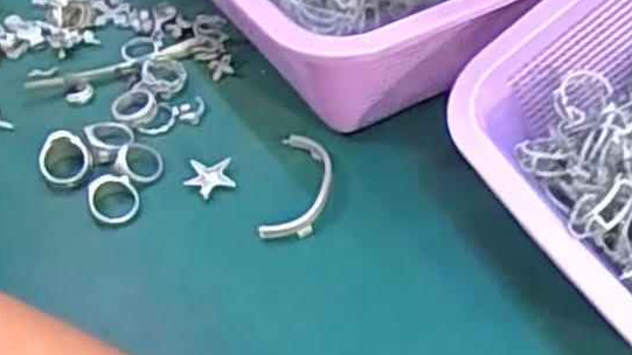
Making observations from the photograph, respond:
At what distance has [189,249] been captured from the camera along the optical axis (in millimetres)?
387

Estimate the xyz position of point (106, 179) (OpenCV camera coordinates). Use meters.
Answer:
(-0.100, 0.001, 0.403)

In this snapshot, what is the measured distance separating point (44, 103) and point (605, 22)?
11.21 inches

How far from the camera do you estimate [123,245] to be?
0.391 m

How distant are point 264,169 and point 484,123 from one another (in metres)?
0.108

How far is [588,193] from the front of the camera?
32.4cm

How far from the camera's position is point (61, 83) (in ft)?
1.503

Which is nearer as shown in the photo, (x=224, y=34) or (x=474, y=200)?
(x=474, y=200)

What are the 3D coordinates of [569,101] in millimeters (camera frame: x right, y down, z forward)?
(108, -32, 362)

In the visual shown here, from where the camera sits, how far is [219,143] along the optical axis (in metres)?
0.431

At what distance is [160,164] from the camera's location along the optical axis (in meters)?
0.418

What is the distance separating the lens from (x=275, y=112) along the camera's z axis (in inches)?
17.43

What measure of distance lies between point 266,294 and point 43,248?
110 millimetres

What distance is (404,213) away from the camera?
396mm

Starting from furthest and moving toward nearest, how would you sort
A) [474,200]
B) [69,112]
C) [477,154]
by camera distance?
[69,112] → [474,200] → [477,154]

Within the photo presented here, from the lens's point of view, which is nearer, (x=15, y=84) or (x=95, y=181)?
(x=95, y=181)

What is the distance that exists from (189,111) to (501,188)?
0.582 ft

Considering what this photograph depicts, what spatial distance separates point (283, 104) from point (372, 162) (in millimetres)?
60

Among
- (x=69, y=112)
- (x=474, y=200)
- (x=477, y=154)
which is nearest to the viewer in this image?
(x=477, y=154)

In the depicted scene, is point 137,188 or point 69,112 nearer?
point 137,188

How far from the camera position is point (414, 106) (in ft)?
1.441

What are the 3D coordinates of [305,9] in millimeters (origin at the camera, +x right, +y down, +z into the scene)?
(-5, -80, 404)

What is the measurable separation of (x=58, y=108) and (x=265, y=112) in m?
0.110
